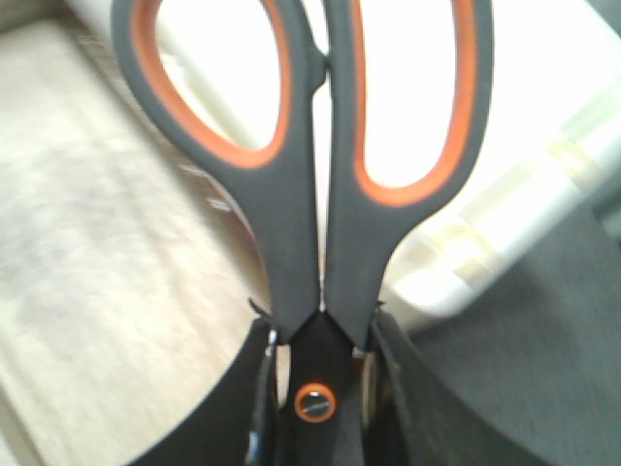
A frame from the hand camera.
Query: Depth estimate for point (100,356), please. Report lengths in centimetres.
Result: Approximately 27.2 cm.
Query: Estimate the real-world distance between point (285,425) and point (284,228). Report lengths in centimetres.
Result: About 4.9 cm apart.
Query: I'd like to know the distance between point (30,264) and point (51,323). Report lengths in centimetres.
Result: About 3.7 cm.
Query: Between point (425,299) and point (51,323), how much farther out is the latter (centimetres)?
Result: by 5.5 cm
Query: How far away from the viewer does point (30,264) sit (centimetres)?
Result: About 27.8 cm.
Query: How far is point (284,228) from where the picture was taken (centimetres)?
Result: Close to 10.3 cm.
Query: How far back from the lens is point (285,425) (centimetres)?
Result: The camera is 11.5 cm from point (285,425).
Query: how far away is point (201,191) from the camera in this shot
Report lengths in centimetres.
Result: 32.2 cm from the camera.
